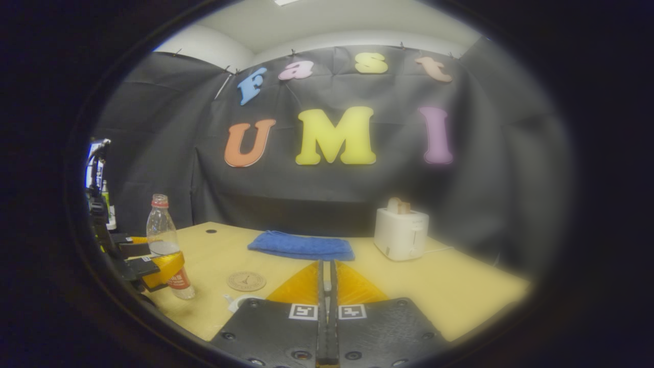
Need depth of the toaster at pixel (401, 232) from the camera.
Looks like 41.2 centimetres.

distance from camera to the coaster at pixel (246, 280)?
28.8 centimetres.

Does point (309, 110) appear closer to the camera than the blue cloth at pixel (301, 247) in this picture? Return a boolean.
false

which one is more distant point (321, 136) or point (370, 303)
It's point (321, 136).

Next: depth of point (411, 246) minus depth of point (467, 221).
That's about -9.5 centimetres.

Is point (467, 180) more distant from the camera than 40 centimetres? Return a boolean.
true

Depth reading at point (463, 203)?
51.3 centimetres from the camera.

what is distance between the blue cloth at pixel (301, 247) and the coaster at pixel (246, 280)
About 23.5 centimetres.

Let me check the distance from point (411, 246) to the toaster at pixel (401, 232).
Approximately 6.2 centimetres.

